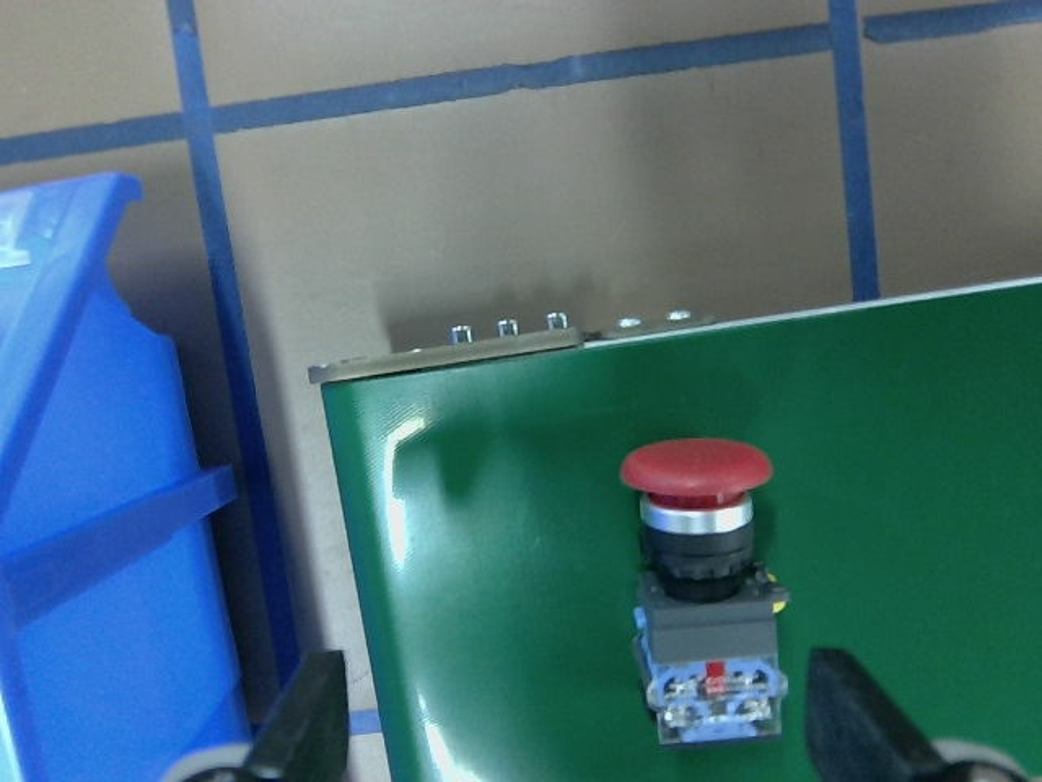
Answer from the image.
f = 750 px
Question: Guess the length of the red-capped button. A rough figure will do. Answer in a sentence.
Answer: The estimated length of the red-capped button is 0.04 metres.

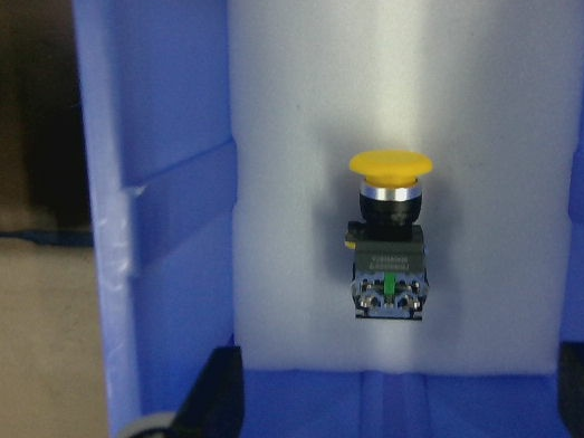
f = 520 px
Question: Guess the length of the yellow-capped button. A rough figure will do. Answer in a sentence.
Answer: The estimated length of the yellow-capped button is 0.04 metres.

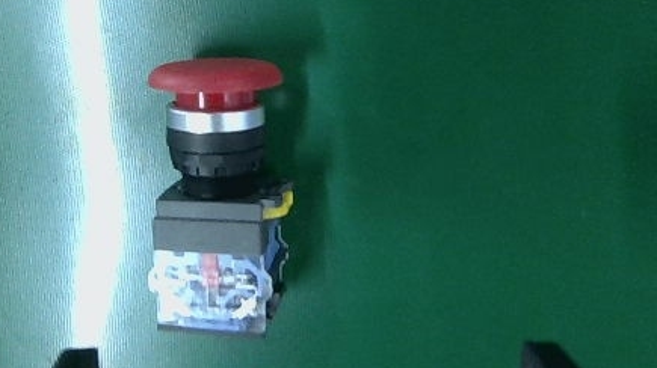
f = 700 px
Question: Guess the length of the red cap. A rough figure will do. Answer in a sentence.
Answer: The estimated length of the red cap is 0.04 metres.

